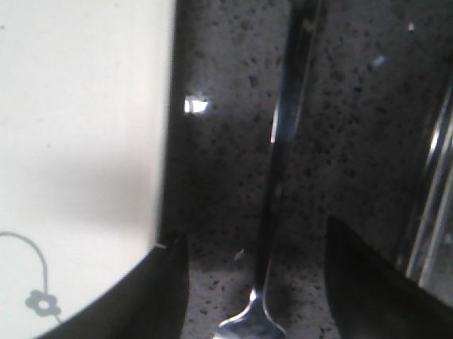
If you want to line up with the chopsticks at pixel 449,146, is it a left or a right move? Answer: Right.
Project the fingertip-to-chopsticks at pixel 449,146 vector onto the approach axis: how long is it, in inches? Answer: 0.6 inches.
What's the horizontal offset of the fork at pixel 278,170 from the tool tip in this view, in inches? Answer: Right by 0.2 inches.
What's the vertical misalignment between the gripper heading and the fork at pixel 278,170, seen in the wrist cam, in inches? Answer: Up by 0.9 inches.
In the wrist camera, up or down from the end effector centerline, how far is the chopsticks at pixel 449,146, in inches? Answer: Up by 1.2 inches.
